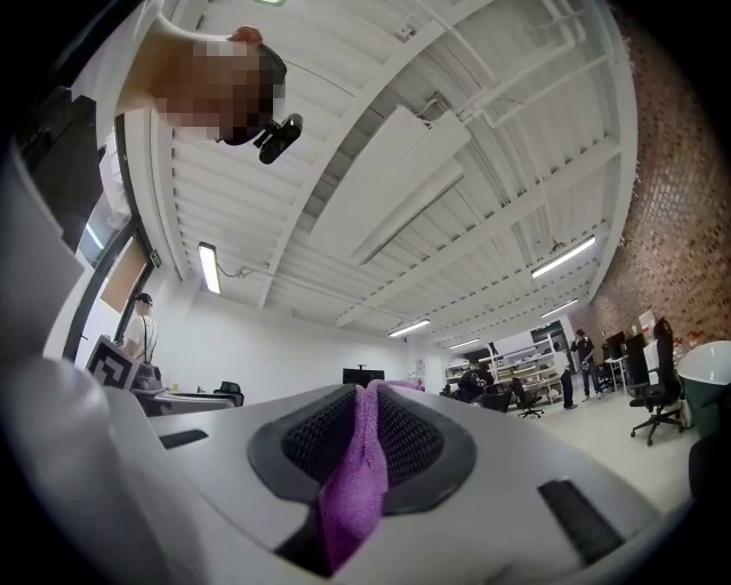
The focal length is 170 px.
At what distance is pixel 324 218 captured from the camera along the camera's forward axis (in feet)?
4.975

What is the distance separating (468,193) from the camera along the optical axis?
1610mm

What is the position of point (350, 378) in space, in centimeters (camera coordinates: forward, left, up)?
(364.9, 39.4, -194.2)

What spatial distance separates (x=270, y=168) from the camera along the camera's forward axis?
127.6 cm

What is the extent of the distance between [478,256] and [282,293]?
3.624 metres

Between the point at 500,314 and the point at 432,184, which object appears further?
the point at 500,314

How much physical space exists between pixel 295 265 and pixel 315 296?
100.7 cm

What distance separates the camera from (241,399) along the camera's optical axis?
6.792 ft

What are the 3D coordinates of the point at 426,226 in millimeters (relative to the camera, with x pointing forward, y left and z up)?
(2033, -747, 839)

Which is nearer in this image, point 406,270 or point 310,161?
point 310,161

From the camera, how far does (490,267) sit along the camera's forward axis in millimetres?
2799

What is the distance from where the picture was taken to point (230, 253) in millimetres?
2140

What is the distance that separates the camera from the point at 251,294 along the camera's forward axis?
3.062 m

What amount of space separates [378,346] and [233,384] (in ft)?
12.410

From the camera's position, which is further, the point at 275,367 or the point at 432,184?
the point at 275,367

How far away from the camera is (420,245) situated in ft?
7.577

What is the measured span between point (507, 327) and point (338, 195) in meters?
5.889
